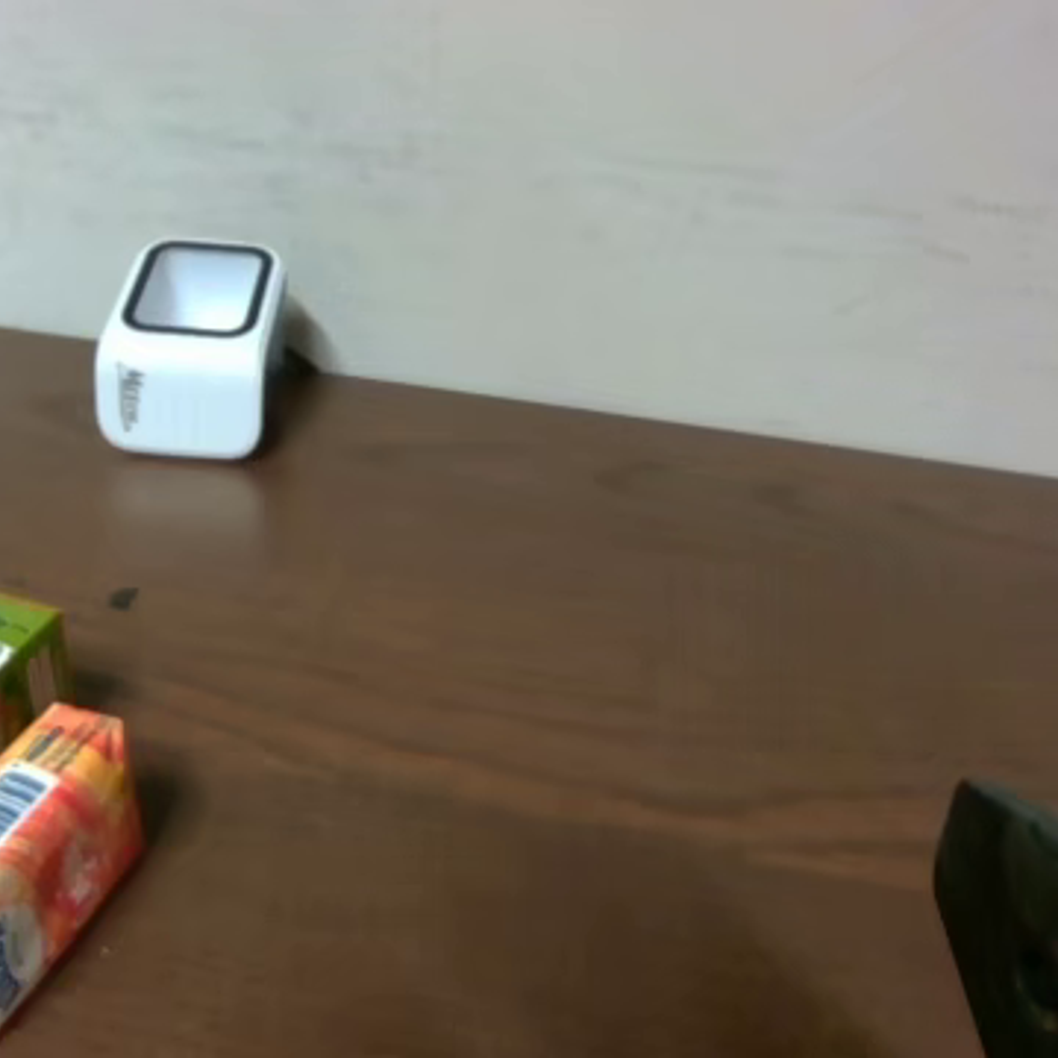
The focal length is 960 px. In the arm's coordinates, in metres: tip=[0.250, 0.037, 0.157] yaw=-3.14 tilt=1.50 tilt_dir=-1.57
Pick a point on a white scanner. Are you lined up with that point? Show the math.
White scanner: pixel (189, 354)
Spot straight below the gripper: below the picture
Offset right in the picture ≈ -0.129 m
Offset up in the picture ≈ 0.399 m
Picture right, in the arm's axes = (cos(yaw), sin(yaw)) = (cos(-3.14), sin(-3.14)) = (-1.000, -0.002)
Picture up, in the arm's axes = (-sin(yaw), cos(yaw)) = (0.002, -1.000)
Move = offset right · picture right + offset up · picture up = -0.129 · (-1.000, -0.002) + 0.399 · (0.002, -1.000) = (0.130, -0.399) m
New position = tip + move = (0.250, 0.037) + (0.130, -0.399) = (0.380, -0.362) m
Distance to move = √(0.130² + (-0.399)²) = 0.420 m
Lined up (within 0.02 m)? 0.420 ≥ 0.02, so no
